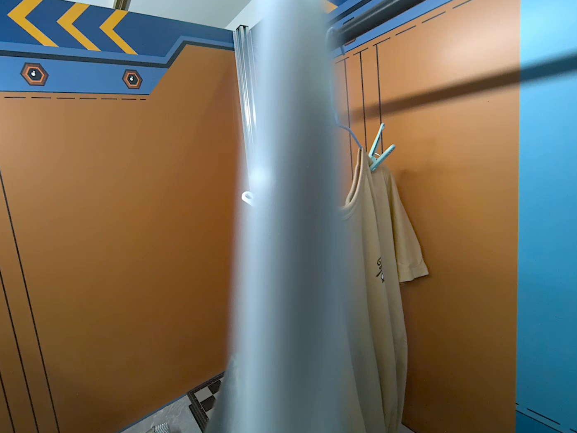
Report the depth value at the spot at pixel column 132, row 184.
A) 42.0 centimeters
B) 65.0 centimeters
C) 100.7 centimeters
B) 65.0 centimeters

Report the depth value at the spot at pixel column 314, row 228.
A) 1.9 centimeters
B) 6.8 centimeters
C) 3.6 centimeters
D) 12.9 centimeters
B) 6.8 centimeters

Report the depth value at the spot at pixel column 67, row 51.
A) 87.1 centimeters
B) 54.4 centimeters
B) 54.4 centimeters

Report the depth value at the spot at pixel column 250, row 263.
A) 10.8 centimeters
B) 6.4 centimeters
B) 6.4 centimeters

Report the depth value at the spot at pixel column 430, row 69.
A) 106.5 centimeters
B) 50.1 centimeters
B) 50.1 centimeters

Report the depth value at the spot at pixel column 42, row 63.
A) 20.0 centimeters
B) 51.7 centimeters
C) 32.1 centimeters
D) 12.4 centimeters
B) 51.7 centimeters

